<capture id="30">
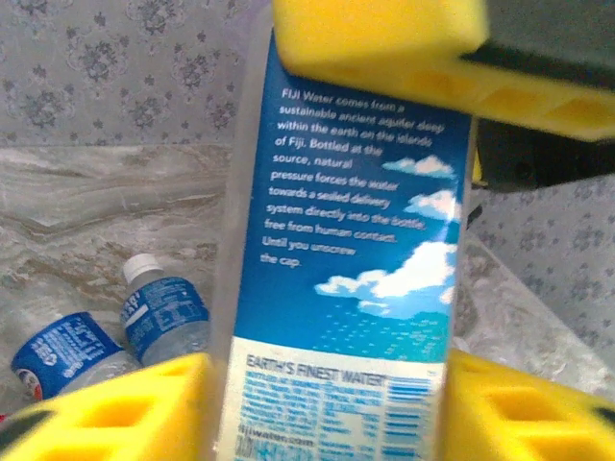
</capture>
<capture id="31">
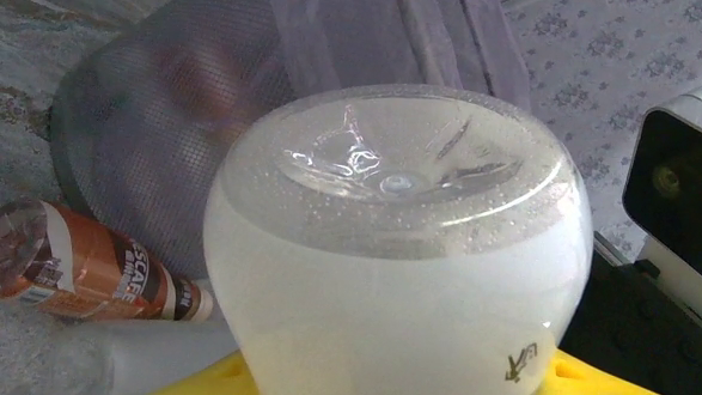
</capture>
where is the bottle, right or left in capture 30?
Left.
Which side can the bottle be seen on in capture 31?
Left.
